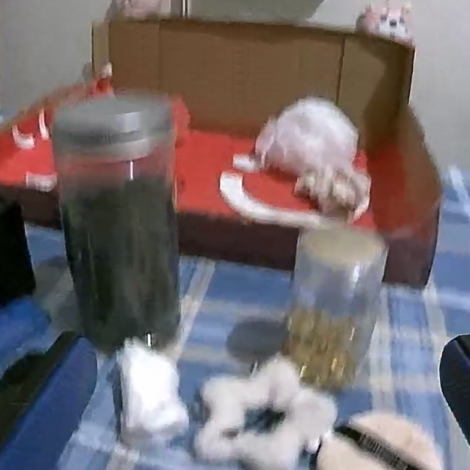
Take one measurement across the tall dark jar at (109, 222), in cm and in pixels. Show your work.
Physical span: about 5.5 cm
Edges: (60, 224), (177, 220)
Span in the image = sqrt((177 - 60)^2 + (224 - 220)^2) = 117 px
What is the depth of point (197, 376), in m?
0.223
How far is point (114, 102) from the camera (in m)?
0.202
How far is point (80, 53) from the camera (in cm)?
147.1
